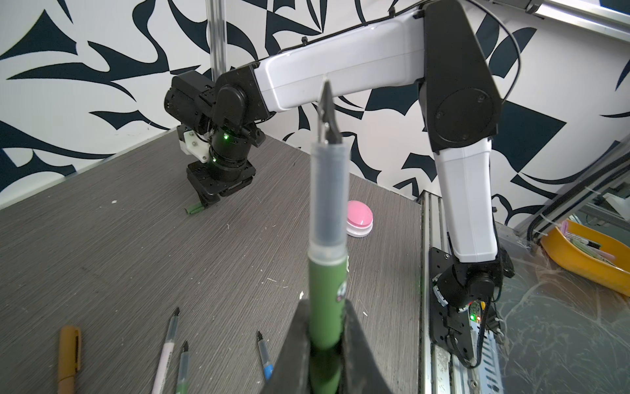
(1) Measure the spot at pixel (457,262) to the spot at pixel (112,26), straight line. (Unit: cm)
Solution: About 77.7 centimetres
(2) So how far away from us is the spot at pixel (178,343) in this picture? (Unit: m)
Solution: About 0.293 metres
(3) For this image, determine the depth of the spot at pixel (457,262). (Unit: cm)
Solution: About 38.0 centimetres
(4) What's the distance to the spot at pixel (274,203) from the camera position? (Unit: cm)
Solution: About 50.6 centimetres
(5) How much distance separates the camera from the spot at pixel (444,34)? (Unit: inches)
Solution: About 7.4 inches
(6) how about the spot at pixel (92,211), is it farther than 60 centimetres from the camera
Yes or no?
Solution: No
